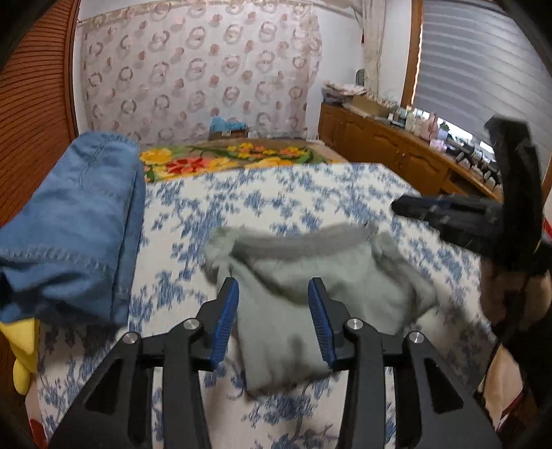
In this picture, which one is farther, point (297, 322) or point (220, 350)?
point (297, 322)

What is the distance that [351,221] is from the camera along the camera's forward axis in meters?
0.289

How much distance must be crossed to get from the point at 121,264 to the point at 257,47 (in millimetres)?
2048

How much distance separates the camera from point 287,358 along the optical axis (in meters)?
0.133

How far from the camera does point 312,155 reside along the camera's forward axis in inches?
48.68

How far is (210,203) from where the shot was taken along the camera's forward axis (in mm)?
289

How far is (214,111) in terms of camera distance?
5.491ft

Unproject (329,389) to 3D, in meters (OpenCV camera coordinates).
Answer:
(0.043, 0.126, 0.128)

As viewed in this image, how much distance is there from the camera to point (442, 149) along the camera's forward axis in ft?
3.293

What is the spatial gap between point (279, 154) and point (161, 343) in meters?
1.225

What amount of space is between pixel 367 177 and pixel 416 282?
0.947 feet

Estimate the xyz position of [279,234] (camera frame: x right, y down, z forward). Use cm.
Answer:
(0.6, 0.6, 25.7)

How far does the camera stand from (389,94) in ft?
4.962

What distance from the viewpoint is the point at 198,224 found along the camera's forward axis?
0.839 ft

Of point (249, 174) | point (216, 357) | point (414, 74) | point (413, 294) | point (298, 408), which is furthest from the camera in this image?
point (414, 74)

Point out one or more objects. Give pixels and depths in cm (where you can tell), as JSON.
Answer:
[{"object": "pants", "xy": [282, 328], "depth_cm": 14.9}, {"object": "sheet", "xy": [276, 193], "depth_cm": 32.3}, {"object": "jeans", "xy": [76, 221]}]

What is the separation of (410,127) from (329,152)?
2.737ft

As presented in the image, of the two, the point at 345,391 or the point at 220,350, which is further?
the point at 345,391
